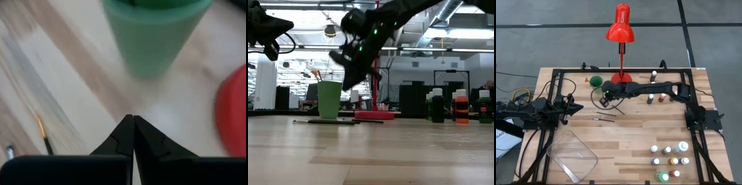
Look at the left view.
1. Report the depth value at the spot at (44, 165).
0.034 m
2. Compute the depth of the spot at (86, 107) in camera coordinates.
0.212 m
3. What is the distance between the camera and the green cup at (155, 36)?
0.115 m
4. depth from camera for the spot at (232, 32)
0.225 m
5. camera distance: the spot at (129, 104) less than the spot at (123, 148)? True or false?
false
